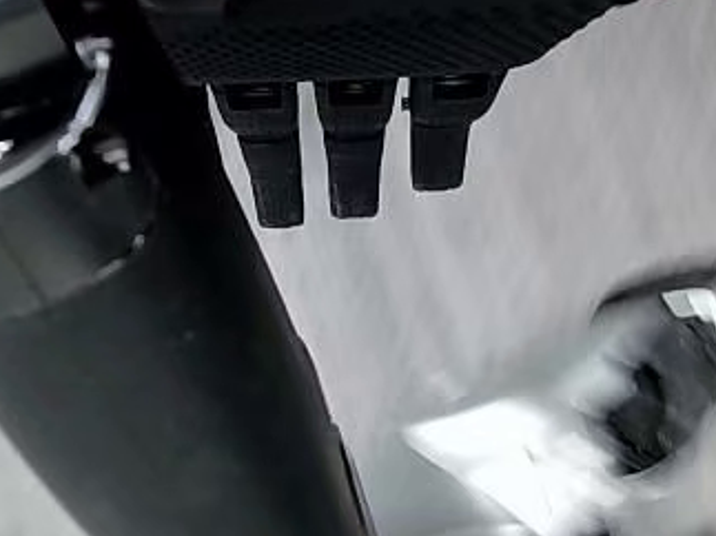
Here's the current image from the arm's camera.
The depth of the point at (360, 384) is 66.8 centimetres.
Looking through the camera, the point at (428, 300) is about 64.9 centimetres away.
The point at (491, 21) has a depth from the camera of 7.4 centimetres.
